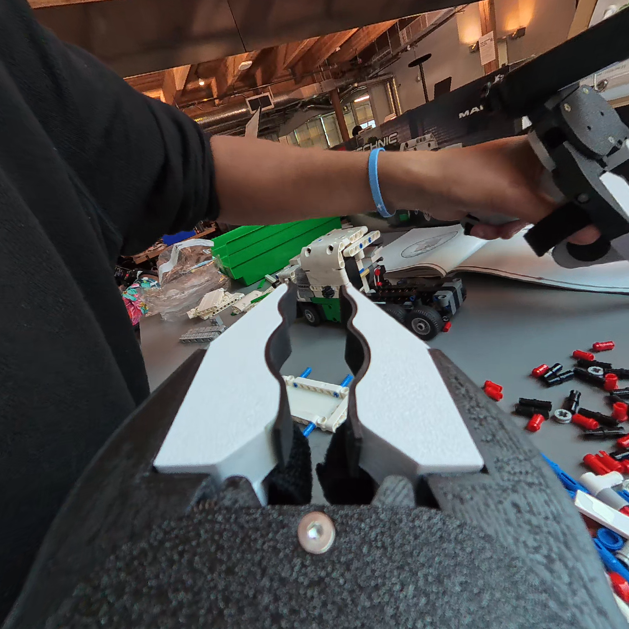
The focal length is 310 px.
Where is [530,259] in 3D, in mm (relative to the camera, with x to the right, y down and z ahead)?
(223, -57, 314)

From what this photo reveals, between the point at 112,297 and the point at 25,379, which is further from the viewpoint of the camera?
the point at 112,297

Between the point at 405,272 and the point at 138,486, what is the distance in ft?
1.278

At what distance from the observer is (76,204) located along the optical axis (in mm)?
191

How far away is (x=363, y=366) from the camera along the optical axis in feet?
0.291

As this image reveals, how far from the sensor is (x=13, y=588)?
0.404 ft

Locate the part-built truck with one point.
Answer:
(351,282)

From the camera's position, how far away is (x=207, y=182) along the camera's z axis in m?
0.334

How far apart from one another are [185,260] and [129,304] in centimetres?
45.1

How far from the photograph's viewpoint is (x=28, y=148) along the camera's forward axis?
6.61 inches

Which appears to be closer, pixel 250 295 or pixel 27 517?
pixel 27 517

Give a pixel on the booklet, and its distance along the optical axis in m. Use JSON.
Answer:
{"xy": [491, 258], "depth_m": 0.336}

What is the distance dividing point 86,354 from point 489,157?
30.9 centimetres

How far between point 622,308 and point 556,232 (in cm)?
7.5

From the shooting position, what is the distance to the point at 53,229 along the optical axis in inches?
6.87

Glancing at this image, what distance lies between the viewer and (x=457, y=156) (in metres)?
0.264

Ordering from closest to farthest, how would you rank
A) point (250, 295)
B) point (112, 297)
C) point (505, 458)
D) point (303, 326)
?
point (505, 458)
point (112, 297)
point (303, 326)
point (250, 295)

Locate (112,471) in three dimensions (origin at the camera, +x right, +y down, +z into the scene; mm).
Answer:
(-41, 32, 63)

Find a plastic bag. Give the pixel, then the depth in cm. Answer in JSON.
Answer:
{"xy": [184, 270], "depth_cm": 66.5}

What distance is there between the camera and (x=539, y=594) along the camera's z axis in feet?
0.137
